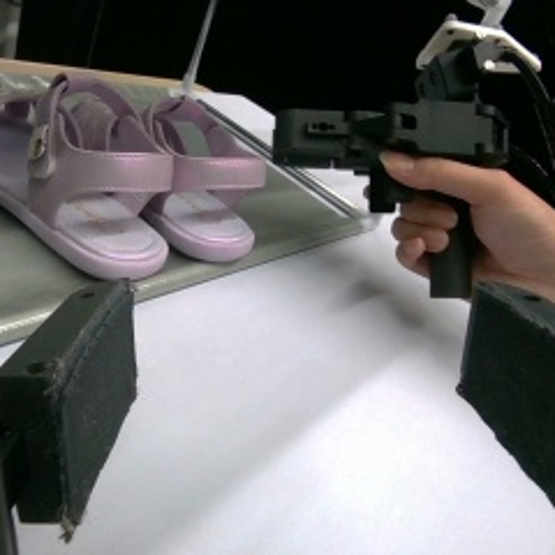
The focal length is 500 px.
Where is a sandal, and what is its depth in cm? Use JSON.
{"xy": [75, 179], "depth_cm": 22.0}
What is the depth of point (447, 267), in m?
0.30
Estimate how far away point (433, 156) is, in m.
0.28
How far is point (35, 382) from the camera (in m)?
0.07
